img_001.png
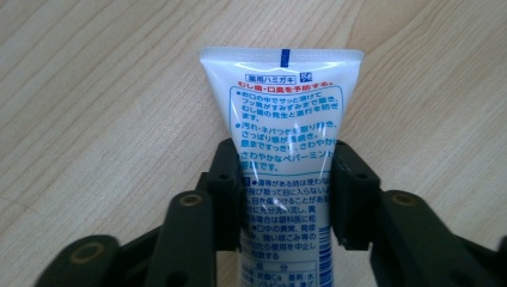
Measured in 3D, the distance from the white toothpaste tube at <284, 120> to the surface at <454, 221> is 10.4 centimeters.
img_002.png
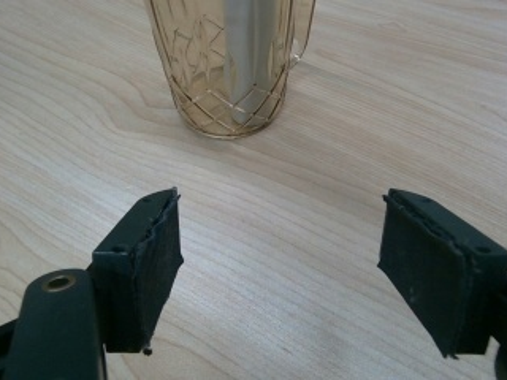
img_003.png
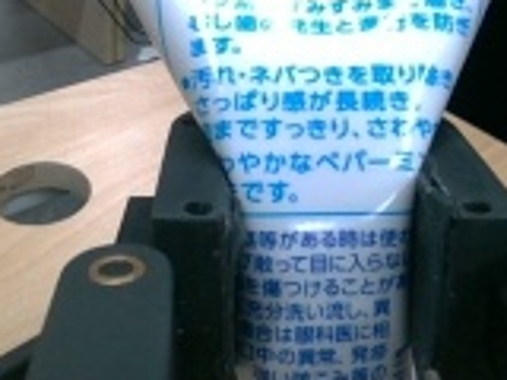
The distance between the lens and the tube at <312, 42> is 8.4 centimeters.
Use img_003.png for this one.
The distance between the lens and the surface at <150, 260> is 7.4 centimeters.
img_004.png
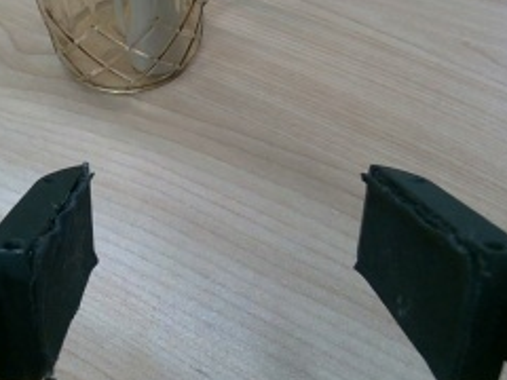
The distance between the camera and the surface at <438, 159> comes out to 19.9 centimeters.
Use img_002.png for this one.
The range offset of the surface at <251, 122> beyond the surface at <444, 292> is 12.7 centimeters.
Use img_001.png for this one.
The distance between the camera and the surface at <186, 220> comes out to 6.0 centimeters.
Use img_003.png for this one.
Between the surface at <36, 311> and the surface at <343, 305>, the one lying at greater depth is the surface at <36, 311>.
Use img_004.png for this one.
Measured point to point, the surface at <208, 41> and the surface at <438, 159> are 11.6 centimeters apart.
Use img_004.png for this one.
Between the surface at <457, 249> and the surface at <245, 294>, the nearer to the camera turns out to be the surface at <457, 249>.
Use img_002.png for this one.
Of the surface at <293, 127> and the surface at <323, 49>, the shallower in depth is the surface at <293, 127>.
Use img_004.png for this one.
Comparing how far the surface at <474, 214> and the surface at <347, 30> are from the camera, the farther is the surface at <347, 30>.
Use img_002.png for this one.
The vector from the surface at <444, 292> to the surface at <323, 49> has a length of 22.0 centimeters.
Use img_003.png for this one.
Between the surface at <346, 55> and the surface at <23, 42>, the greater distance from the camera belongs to the surface at <23, 42>.
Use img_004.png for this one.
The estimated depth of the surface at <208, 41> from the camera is 22.2 centimeters.
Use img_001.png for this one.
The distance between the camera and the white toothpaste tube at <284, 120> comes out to 8.4 centimeters.
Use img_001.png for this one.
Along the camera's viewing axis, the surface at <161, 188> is 11.3 centimeters out.
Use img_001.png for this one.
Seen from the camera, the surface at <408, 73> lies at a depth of 12.1 centimeters.
